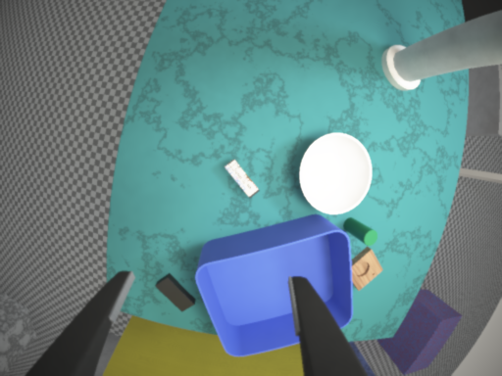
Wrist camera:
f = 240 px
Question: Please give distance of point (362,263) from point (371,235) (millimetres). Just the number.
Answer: 111

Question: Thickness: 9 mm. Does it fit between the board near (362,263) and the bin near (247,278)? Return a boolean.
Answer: true

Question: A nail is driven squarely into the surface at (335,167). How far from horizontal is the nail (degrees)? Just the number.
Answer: 90

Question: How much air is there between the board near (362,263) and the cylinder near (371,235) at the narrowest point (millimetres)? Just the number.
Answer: 53

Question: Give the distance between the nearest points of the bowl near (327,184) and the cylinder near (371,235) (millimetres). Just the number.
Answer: 32

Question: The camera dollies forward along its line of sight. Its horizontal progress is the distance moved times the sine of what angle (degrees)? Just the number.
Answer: 11

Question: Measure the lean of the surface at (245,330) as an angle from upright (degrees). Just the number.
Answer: 0

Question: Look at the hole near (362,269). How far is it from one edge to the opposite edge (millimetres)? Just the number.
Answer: 32

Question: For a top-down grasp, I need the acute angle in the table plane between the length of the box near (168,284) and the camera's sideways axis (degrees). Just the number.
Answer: 54

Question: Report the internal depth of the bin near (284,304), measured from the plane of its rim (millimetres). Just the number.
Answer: 80

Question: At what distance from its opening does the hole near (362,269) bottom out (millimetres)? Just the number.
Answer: 7

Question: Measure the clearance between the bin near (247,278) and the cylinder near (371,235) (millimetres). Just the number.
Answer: 29

